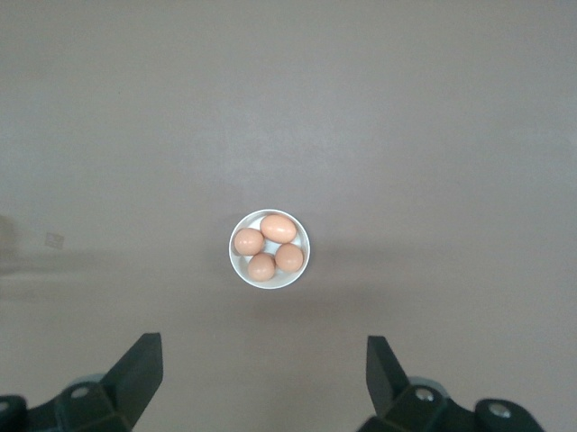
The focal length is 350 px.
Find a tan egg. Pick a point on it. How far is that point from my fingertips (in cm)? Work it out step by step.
Where the fingertips would meet: at (267, 344), depth ≈ 16.4 cm
Tan egg: at (289, 258), depth ≈ 51.4 cm
Forward = object depth - fingertip depth = 51.4 - 16.4 = 35.0 cm
Right of the fingertips ≈ 0.9 cm
Down from the fingertips ≈ 0.1 cm
Straight-line distance = sqrt(forward^2 + right^2 + down^2) = sqrt(35.0^2 + 0.9^2 + 0.1^2) = 35.0 cm
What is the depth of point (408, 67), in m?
0.535
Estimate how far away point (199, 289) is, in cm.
56.9
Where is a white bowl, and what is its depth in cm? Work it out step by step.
Location: (281, 279)
Edges: (229, 248), (309, 248)
Size in pixels = 309 - 229 = 80 px
Actual size ≈ 12.1 cm
Distance = focal length * actual size / size in pixels = 350 * 12.1 / 80 = 52.9 cm
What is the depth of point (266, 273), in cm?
51.4
